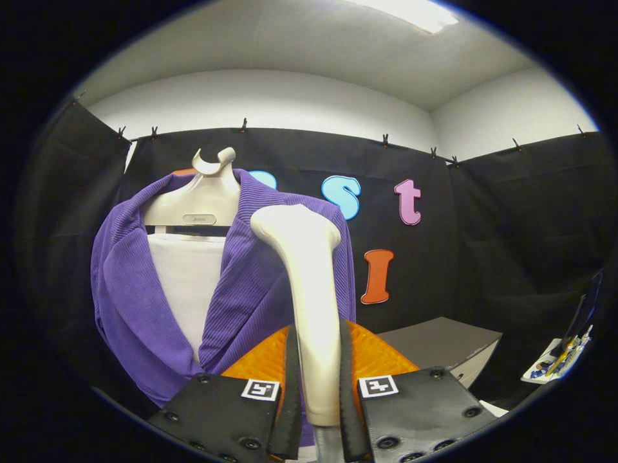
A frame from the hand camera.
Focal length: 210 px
The distance from the grey box @ [444, 343] to point [163, 171] is 153.5 cm.
In camera coordinates, the garment steamer @ [309, 283] has a depth of 13.1 cm.
From where the picture was taken, the purple garment @ [251, 283] is about 25.7 cm away.
The distance between the lens and the grey box @ [444, 343] is 47.2 cm.
The camera is separated from point [481, 305] by 94.4 cm.
Point [363, 363] has a depth from the camera of 8.0 cm.
Point [163, 171] has a depth from the camera of 91.9 cm.
